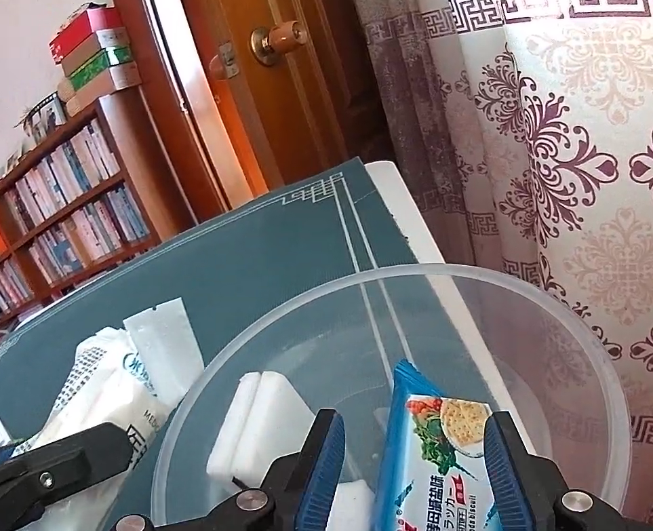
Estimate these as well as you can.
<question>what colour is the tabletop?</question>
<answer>The tabletop is dark green-grey with pale lines near its edge.</answer>
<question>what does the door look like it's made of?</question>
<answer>Wood, with a varnished finish.</answer>
<question>Pixel (66, 389) is how far from the camera (inches)? Use a full sentence.</question>
<answer>Pixel (66, 389) has a depth from the camera of 5.8 inches.</answer>
<question>If you measured straight from pixel (108, 249) to the blue soda-biscuit packet at pixel (445, 490) with a ruler, what would you get (inches)? Use a full sentence.</question>
<answer>Pixel (108, 249) and the blue soda-biscuit packet at pixel (445, 490) sit about 63.0 inches from each other.</answer>
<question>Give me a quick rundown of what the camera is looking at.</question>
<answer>A clear round container sits by a table with white blocks and a printed snack packet in it, and the gripper's jaws are at the bottom of the view. Another crumpled packet lies to the left of the container. Behind are a full bookcase, a door and a patterned curtain.</answer>
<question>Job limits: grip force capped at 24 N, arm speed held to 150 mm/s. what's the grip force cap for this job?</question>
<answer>The grip force is capped at 24 N.</answer>
